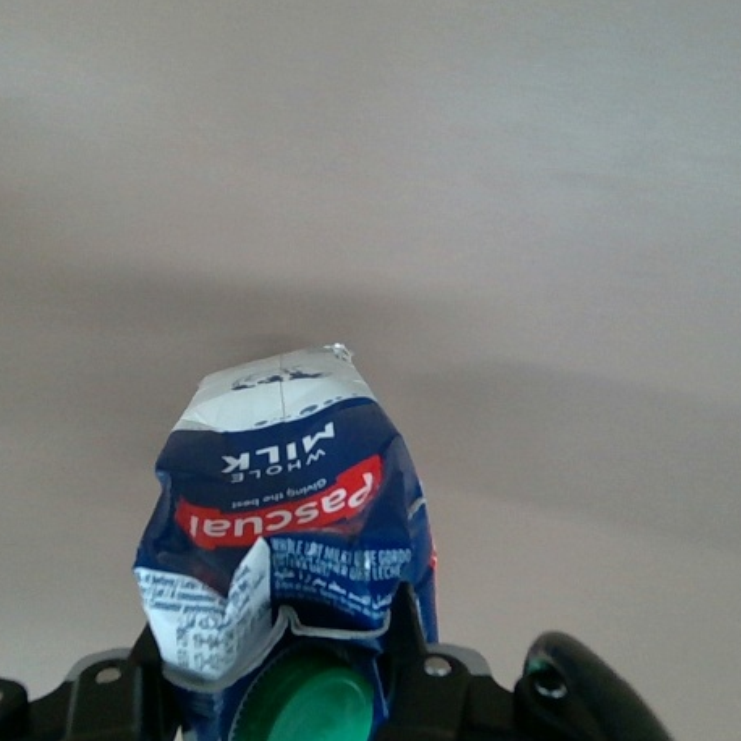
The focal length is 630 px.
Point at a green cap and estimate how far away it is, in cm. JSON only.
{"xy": [304, 714], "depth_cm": 12.6}
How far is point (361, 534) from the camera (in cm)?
13.0
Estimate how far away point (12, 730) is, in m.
0.104
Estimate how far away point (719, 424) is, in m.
0.388
